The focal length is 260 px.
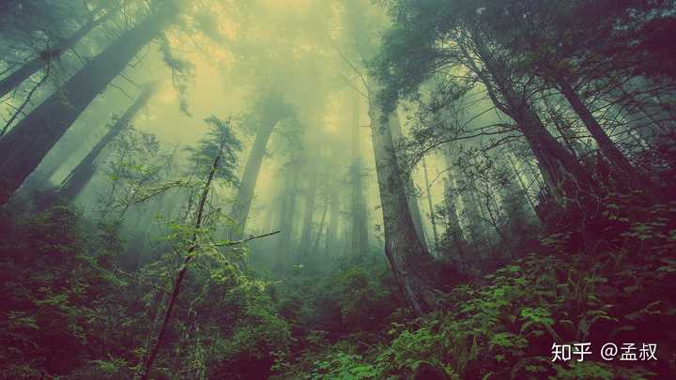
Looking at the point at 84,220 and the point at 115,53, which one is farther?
the point at 84,220

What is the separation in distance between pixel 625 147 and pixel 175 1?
14337 millimetres

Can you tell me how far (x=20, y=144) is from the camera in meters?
6.09

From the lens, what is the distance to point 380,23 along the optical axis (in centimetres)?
1127

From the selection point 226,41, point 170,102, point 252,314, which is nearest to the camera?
point 252,314

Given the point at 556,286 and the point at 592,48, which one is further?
the point at 592,48

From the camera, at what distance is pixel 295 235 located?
27.0 m

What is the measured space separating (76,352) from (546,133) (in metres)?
9.65

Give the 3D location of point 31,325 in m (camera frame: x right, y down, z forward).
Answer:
(-4.66, 2.06, 3.99)

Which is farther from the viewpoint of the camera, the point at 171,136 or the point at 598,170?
the point at 171,136

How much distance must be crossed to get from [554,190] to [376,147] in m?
4.38

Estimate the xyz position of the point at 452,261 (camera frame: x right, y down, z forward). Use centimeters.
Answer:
(255, 160, 587)

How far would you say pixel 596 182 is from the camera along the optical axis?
15.4 ft

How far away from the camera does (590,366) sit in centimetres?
233

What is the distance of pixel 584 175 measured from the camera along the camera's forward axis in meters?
4.84

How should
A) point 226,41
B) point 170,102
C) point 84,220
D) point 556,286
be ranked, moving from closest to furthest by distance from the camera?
point 556,286
point 84,220
point 226,41
point 170,102

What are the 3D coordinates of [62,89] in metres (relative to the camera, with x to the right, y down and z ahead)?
(-7.21, -2.63, 6.87)

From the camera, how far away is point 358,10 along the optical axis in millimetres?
11070

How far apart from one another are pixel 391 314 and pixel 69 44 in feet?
40.5

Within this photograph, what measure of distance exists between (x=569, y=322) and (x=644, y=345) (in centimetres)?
55

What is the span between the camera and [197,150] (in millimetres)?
12398

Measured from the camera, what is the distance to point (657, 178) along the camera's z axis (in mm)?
4805

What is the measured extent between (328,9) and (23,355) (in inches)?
540
